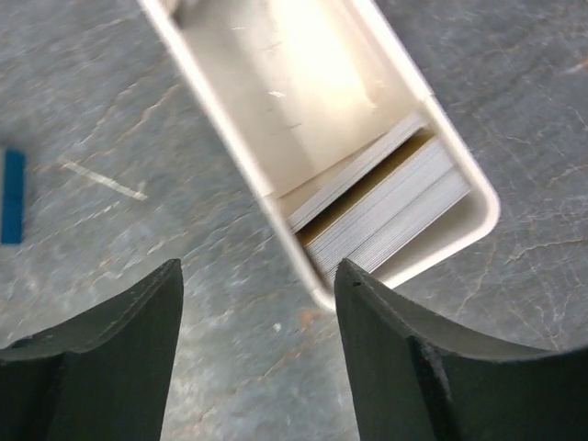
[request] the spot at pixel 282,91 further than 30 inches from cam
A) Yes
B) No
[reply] B
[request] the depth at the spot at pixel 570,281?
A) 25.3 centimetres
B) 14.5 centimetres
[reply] A
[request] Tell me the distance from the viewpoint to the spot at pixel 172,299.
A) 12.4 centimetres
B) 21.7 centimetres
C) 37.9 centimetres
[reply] A
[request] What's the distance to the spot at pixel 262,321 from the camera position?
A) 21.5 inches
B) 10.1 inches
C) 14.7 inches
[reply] B
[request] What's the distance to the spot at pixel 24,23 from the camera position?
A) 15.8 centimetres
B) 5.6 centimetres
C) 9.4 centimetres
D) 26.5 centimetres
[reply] D
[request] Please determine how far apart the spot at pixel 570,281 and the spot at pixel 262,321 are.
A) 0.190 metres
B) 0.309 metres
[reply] A
